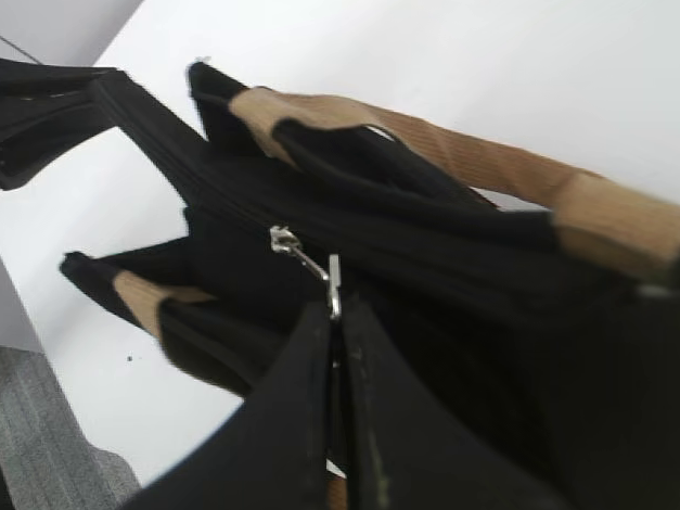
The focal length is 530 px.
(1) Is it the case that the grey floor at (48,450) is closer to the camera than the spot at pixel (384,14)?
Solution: no
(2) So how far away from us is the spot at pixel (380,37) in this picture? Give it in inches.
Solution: 15.8 in
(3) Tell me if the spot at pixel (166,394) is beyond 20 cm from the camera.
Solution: yes
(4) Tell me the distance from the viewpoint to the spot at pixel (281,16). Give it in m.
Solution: 0.471 m
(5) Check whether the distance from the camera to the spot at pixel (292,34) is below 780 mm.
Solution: yes
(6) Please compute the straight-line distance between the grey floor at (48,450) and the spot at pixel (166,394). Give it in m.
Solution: 1.251 m
